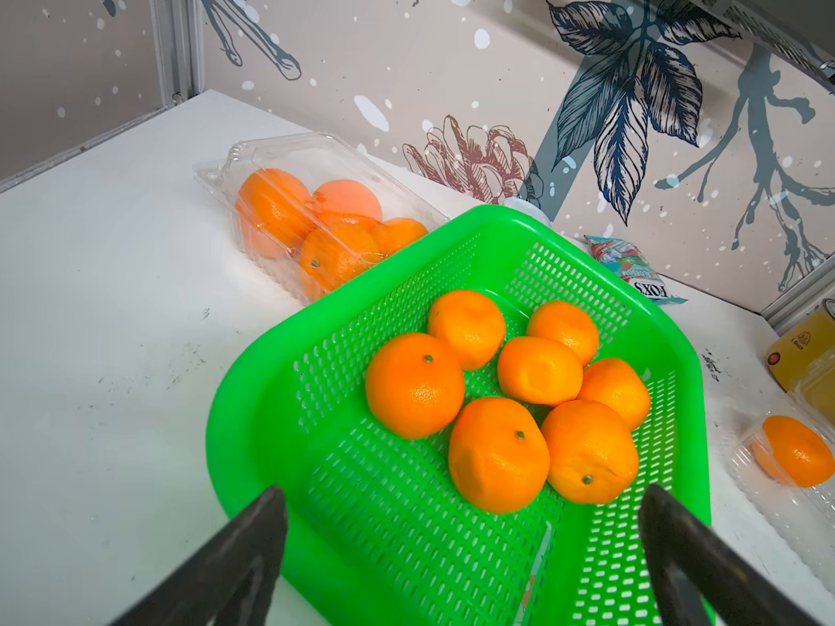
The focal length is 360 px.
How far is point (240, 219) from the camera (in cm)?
32.1
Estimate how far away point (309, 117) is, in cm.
59.1
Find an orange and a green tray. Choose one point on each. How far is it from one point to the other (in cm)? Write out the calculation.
Orange: at (496, 448), depth ≈ 24.7 cm
Green tray: at (396, 553), depth ≈ 23.4 cm
Gap in the image plane ≈ 8.8 cm
Depth gap = 24.7 − 23.4 = 1.3 cm
Distance = √(gap in the image plane² + depth gap²) = √(8.8² + 1.3²) = 8.9 cm
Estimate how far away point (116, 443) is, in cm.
21.8
